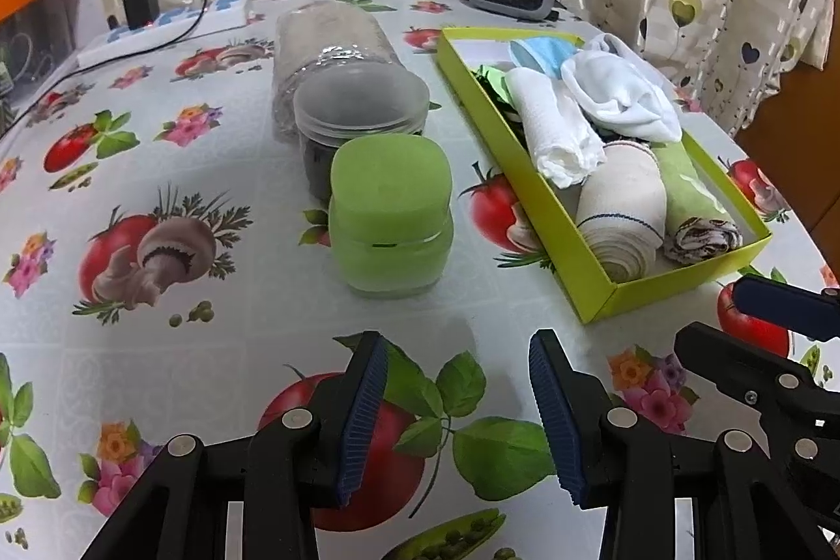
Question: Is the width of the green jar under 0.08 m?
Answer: Yes.

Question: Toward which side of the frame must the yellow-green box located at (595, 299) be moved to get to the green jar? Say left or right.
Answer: Left.

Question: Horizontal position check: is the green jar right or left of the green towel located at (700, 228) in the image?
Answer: Left.

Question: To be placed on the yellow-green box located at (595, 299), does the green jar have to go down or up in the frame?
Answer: Down.

